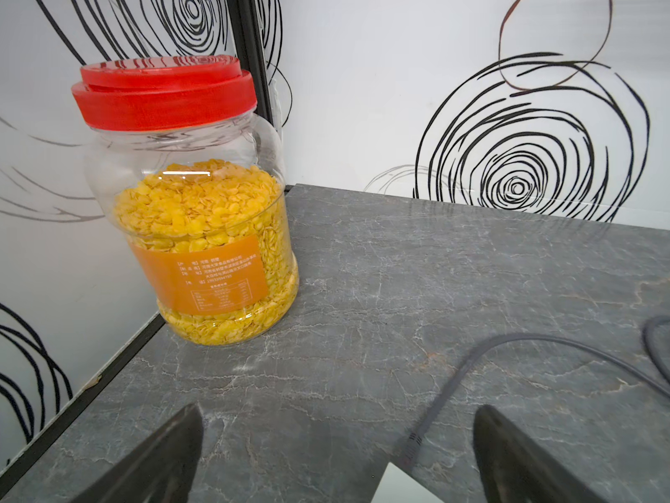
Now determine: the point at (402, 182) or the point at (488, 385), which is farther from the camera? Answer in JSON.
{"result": "point at (402, 182)"}
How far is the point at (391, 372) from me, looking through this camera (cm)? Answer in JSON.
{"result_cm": 23.9}
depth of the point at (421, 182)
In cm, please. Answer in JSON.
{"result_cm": 50.1}
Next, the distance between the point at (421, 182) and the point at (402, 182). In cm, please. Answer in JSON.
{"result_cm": 3.2}
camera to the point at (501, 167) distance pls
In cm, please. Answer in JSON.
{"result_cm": 45.1}
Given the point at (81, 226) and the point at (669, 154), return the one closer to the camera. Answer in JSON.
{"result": "point at (81, 226)"}
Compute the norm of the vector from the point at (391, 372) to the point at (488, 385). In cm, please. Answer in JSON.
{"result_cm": 7.8}
